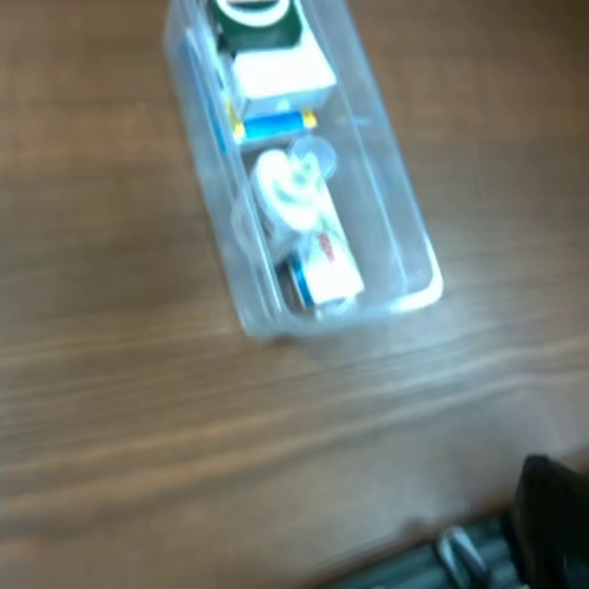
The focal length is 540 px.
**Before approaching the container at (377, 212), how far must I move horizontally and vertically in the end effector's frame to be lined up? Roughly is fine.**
Right by 9cm; down by 6cm

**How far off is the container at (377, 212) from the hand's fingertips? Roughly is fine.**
Roughly 35cm

